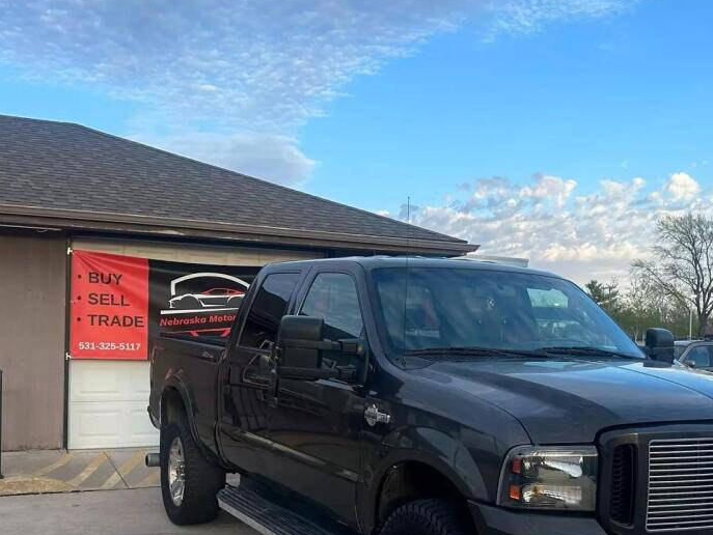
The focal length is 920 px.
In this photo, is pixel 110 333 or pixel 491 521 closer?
pixel 491 521

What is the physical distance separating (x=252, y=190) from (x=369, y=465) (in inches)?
386

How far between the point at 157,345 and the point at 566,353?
458 centimetres

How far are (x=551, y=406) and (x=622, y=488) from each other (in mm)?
423

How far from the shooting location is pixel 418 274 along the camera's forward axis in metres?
5.11

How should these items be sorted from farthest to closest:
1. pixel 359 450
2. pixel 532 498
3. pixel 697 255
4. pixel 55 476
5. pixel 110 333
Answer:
pixel 697 255, pixel 110 333, pixel 55 476, pixel 359 450, pixel 532 498

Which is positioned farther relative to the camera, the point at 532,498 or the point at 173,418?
the point at 173,418

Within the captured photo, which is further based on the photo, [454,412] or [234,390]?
[234,390]

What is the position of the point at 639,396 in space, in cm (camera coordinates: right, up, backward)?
(117, -53, -365)

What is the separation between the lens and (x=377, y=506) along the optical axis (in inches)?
168

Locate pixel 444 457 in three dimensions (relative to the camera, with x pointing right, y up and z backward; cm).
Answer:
(36, -79, -372)

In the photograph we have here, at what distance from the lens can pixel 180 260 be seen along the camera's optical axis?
1192cm

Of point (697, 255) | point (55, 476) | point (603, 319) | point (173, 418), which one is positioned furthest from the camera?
point (697, 255)

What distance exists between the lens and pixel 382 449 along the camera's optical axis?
4.21 m

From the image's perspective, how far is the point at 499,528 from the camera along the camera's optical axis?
11.1 feet

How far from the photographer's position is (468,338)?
4681 mm

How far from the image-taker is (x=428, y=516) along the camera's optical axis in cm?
378

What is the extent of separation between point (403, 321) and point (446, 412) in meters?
0.99

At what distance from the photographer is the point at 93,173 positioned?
12.7 m

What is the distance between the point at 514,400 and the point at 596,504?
0.54 m

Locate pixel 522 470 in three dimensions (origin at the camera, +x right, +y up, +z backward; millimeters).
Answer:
(631, -773, -3404)

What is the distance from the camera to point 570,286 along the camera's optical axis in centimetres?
554

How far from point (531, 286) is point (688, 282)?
7402 centimetres
